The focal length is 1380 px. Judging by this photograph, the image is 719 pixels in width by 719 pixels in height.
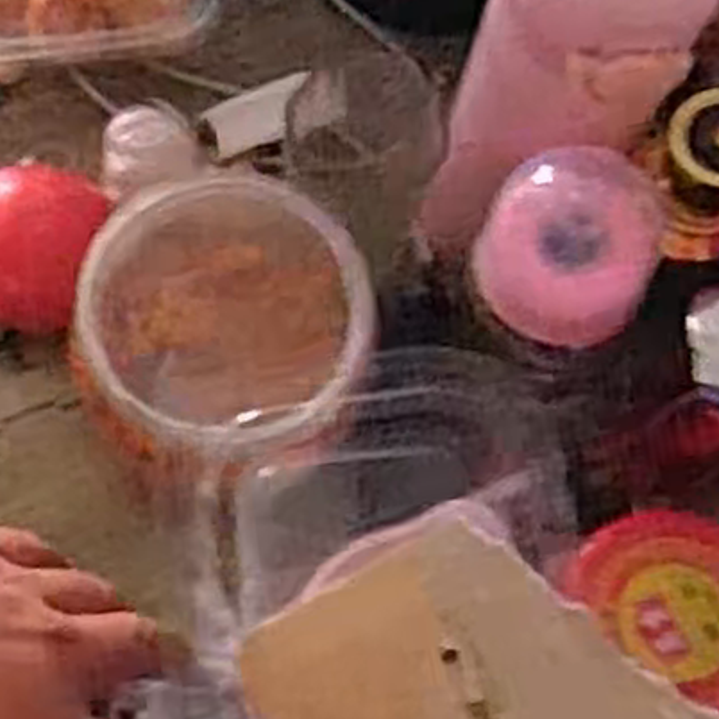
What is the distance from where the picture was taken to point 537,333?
0.449 m

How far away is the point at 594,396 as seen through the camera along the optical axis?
509 millimetres

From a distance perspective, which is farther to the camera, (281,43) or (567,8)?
(281,43)

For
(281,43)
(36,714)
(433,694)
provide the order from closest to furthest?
(433,694) < (36,714) < (281,43)

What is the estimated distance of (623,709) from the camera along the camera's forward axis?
1.137 feet

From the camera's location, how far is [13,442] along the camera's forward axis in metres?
0.548

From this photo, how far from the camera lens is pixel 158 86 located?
600 millimetres

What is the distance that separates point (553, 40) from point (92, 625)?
0.226m

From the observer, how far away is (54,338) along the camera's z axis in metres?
0.545

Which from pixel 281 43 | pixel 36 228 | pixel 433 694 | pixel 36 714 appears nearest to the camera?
pixel 433 694

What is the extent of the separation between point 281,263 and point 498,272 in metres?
0.134

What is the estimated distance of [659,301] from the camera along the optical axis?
0.477 meters

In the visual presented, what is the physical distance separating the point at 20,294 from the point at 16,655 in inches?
7.39

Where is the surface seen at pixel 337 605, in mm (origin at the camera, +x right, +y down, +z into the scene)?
(-6, 60, 342)

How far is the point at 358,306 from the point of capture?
0.484m

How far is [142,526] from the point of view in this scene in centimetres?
55.1

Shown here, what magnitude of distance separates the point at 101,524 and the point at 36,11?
0.215 metres

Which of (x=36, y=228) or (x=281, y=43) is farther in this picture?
(x=281, y=43)

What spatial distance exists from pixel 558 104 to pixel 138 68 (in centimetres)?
24.2

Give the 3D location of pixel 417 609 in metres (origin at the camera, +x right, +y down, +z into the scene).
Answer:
(0.014, 0.061, 0.345)

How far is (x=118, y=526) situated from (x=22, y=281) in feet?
0.346

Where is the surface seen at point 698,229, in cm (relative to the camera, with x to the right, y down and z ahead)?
(11.1, -4.3, 46.9)
